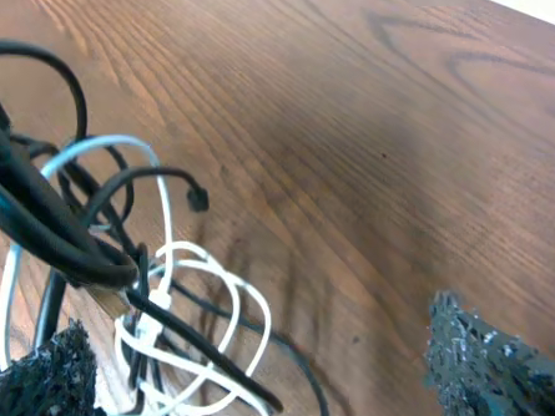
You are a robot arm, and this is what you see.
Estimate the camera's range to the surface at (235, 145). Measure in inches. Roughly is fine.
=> 14
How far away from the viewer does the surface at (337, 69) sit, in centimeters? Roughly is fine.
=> 40
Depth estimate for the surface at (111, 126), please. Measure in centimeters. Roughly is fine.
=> 38
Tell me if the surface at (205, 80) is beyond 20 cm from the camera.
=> Yes.
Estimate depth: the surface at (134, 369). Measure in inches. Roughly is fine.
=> 10
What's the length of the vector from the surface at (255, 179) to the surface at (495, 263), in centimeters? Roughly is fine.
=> 18
